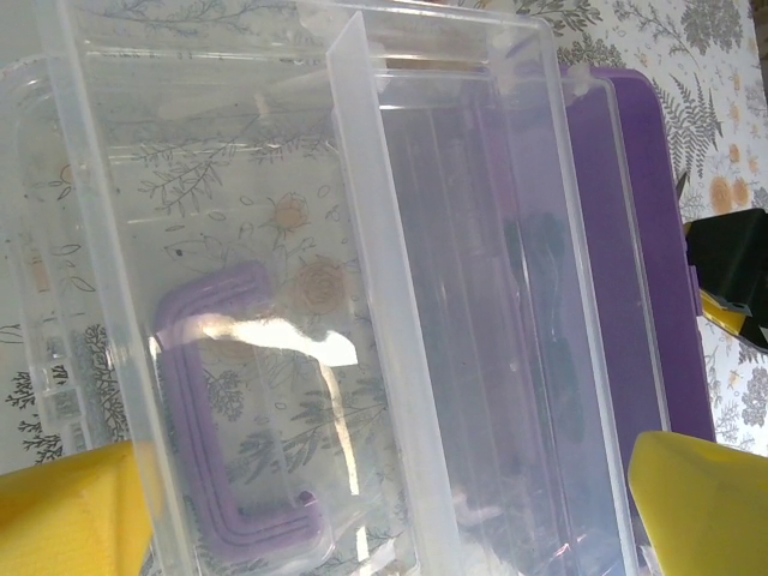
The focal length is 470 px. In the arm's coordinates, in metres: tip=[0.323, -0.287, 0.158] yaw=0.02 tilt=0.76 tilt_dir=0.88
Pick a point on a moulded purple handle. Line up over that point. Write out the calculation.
Moulded purple handle: pixel (204, 396)
Spot straight below the gripper: (235, 392)
Offset right in the image ≈ -0.014 m
Offset up in the image ≈ -0.001 m
Image right, in the arm's axes = (cos(yaw), sin(yaw)) = (cos(0.02), sin(0.02)) = (1.000, 0.020)
Image up, in the arm's axes = (-sin(yaw), cos(yaw)) = (-0.020, 1.000)
Move = offset right * image right + offset up * image up = -0.014 * (1.000, 0.020) + (-0.001) * (-0.020, 1.000) = (-0.014, -0.001) m
Goal = tip + move = (0.323, -0.287) + (-0.014, -0.001) = (0.309, -0.288) m
Distance to move = sqrt((-0.014)^2 + (-0.001)^2) = 0.014 m
Already lined up (within 0.02 m)? 0.014 < 0.02, so yes
